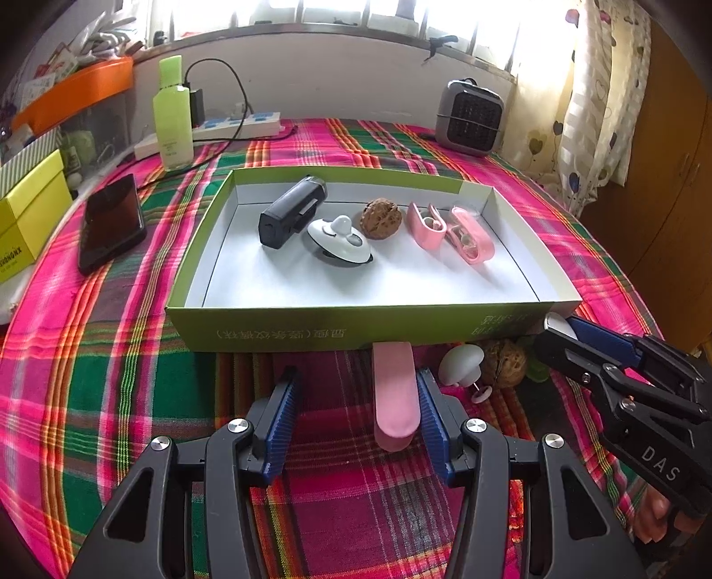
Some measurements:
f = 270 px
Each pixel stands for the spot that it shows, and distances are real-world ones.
Compute the norm of the vector from the point at (x=428, y=147) to the point at (x=216, y=515). Answer in a sentence. -> The point at (x=216, y=515) lies at a distance from the point at (x=428, y=147) of about 19.4 inches.
What's the z-distance of the point at (x=340, y=108) from the camera? Answer in a sentence. -> The distance from the camera to the point at (x=340, y=108) is 19.8 inches.
What's the depth to the point at (x=501, y=430)? Answer in a sentence. -> The point at (x=501, y=430) appears at a camera distance of 4.6 inches.
Compare the point at (x=374, y=206) with the point at (x=428, y=147): which one is closer to the camera? Answer in a sentence. -> Depth-wise, of the point at (x=374, y=206) and the point at (x=428, y=147), the nearer is the point at (x=374, y=206).
The point at (x=216, y=515): less than 1.1 inches from camera? Return a boolean. -> False
Is the point at (x=301, y=520) farther from the camera than the point at (x=309, y=287)? Return a boolean. -> False
